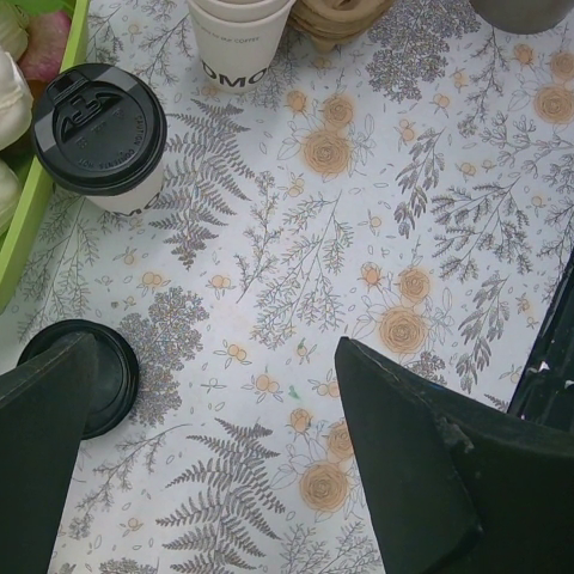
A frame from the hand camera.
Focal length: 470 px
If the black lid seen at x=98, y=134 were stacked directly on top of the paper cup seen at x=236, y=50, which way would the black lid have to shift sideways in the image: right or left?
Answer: right
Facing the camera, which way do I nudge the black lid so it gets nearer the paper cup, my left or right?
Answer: left
